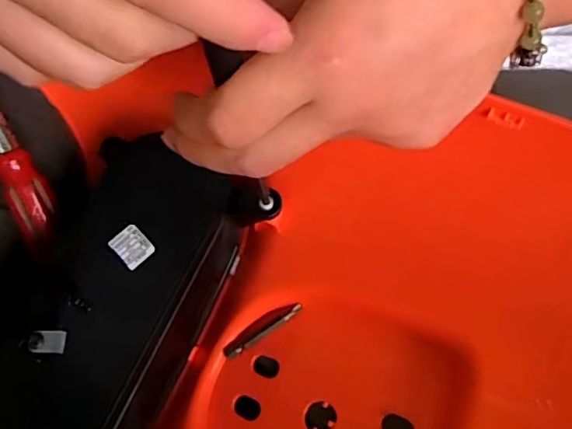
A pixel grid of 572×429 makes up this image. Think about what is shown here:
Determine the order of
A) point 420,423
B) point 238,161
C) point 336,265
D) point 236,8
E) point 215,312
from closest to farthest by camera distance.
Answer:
1. point 236,8
2. point 238,161
3. point 420,423
4. point 336,265
5. point 215,312

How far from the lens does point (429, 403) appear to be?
255 millimetres

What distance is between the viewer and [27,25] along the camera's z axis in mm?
154

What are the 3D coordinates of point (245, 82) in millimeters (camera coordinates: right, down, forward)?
(-13, -43, 180)

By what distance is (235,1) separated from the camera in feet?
0.478

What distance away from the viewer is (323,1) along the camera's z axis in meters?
0.175

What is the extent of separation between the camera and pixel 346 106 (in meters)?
0.184

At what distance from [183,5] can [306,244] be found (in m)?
0.171

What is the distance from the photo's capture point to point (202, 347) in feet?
1.031

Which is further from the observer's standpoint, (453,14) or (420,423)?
(420,423)

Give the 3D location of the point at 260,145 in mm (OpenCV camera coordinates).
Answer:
(-9, -24, 195)

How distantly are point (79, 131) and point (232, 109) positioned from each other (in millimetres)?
202

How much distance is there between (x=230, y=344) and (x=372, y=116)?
0.559 feet

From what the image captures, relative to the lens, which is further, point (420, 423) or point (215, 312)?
point (215, 312)

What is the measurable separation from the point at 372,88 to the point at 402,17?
0.023 m

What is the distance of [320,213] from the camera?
0.926ft

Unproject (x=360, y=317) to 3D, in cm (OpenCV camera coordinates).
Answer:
(3.8, 5.2, 28.1)

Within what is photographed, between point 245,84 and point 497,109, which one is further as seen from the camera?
point 497,109

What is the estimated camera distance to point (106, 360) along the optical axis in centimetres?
25.9

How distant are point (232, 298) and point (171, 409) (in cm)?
6.8

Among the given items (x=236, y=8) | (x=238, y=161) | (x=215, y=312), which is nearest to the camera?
(x=236, y=8)

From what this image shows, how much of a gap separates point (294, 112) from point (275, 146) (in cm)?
1.6

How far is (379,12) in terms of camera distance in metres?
0.173
